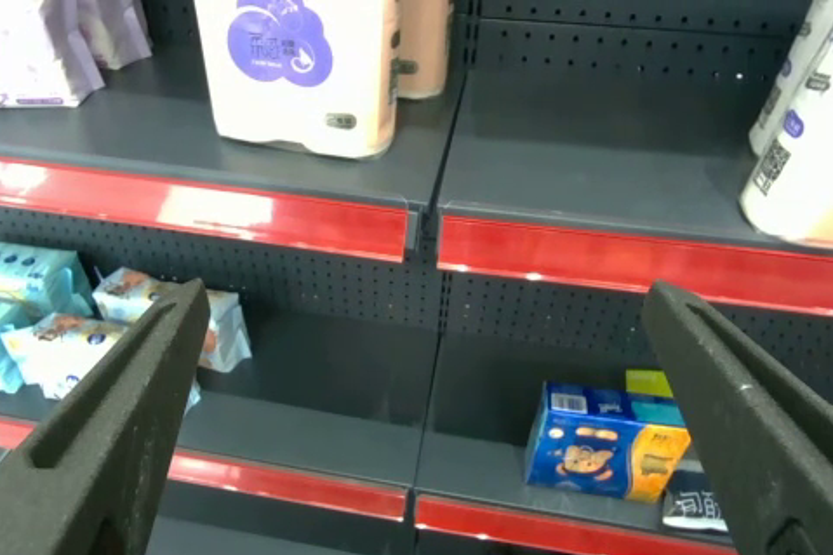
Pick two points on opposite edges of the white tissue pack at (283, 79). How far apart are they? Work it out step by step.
Real size: about 14.9 cm
Opposite edges: (207, 79), (397, 79)
Apparent size = 397 - 207 = 190 px
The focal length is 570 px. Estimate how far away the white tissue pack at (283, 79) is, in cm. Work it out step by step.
Distance = focal length * real size / apparent size = 570 * 14.9 / 190 = 44.7 cm
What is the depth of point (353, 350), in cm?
82.7
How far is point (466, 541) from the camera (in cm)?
97.0
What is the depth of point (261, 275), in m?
0.861
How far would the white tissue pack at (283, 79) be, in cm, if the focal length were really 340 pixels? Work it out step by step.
Distance = focal length * real size / apparent size = 340 * 14.9 / 190 = 26.7 cm
